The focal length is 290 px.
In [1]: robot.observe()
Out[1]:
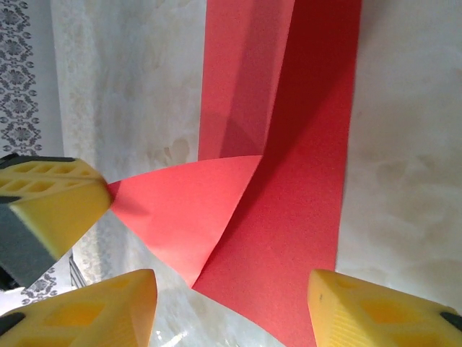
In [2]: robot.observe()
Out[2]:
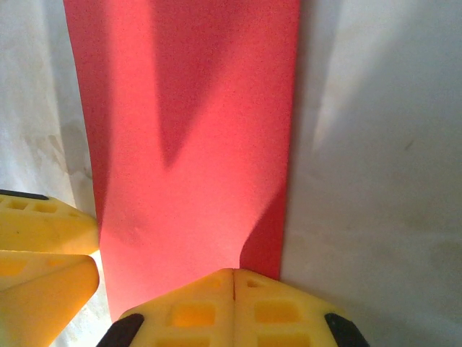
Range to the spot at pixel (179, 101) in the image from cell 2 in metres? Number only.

0.085

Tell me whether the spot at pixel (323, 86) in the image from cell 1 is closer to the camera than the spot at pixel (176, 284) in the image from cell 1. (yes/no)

Yes

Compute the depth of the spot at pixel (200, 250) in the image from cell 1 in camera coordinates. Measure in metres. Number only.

0.160

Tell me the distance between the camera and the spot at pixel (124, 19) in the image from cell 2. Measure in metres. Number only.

0.089

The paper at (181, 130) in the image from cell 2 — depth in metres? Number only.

0.088

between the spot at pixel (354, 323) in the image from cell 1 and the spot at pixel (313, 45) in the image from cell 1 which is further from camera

spot at pixel (313, 45) in the image from cell 1

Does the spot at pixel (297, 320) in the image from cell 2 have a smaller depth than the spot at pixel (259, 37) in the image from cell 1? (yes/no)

Yes

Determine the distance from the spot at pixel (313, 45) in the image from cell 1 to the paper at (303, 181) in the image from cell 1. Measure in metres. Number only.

0.056

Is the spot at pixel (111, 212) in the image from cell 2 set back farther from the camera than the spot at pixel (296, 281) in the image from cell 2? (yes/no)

Yes

